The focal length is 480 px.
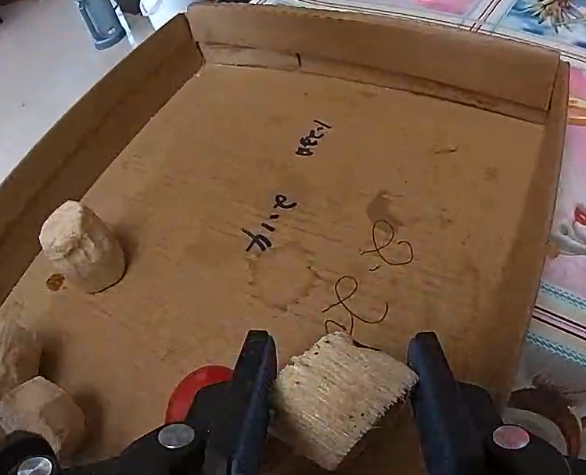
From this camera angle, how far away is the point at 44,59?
214.3 centimetres

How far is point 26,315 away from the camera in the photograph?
7.43 inches

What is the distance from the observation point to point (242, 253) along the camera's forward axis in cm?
18.1

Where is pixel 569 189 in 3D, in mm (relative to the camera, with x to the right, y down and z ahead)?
(110, -19, 168)

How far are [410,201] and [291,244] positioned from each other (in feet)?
0.157

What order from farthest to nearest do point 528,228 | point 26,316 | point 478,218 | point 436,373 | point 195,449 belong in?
point 26,316 > point 478,218 > point 528,228 > point 436,373 > point 195,449

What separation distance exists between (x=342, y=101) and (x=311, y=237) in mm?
78

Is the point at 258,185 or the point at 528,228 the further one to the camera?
the point at 258,185

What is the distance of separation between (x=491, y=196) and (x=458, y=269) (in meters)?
0.035

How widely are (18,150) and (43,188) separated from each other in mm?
1823

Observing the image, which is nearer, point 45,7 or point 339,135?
point 339,135

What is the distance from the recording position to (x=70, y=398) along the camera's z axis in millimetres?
147

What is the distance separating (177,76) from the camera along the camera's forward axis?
25.8 centimetres

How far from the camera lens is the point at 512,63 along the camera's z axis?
0.579ft

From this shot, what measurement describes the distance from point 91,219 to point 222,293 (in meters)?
0.057

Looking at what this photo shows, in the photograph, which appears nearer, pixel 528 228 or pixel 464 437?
pixel 464 437

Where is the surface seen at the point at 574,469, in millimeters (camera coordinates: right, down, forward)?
(49, 43, 68)

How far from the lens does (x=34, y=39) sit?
7.814 ft

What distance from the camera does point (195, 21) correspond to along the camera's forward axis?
0.250 meters

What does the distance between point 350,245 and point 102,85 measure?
151 mm

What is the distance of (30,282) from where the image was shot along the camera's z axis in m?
0.200

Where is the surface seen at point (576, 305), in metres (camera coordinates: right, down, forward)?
(0.096, 0.024, 0.142)

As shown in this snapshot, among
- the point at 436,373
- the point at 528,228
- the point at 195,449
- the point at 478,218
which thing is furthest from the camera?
the point at 478,218
